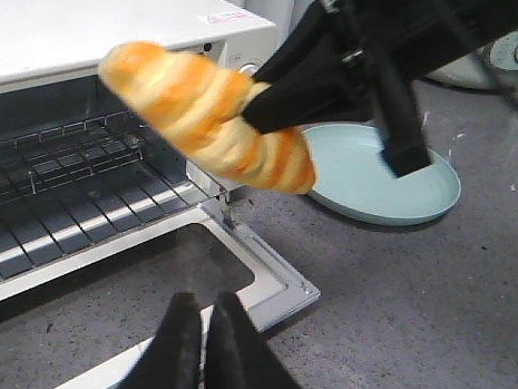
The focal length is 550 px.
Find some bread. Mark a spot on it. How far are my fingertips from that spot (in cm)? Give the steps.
Where the fingertips would meet: pixel (205, 332), depth ≈ 11.6 cm
Bread: pixel (207, 116), depth ≈ 30.2 cm
Ahead = object depth − fingertip depth = 30.2 − 11.6 = 18.6 cm
Right of the fingertips ≈ 0.0 cm
Down from the fingertips ≈ -6.6 cm
Distance = √(ahead² + right² + down²) = √(18.6² + 0.0² + (-6.6)²) = 19.7 cm
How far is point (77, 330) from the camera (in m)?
0.43
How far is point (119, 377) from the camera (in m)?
0.37
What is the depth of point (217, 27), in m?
0.46
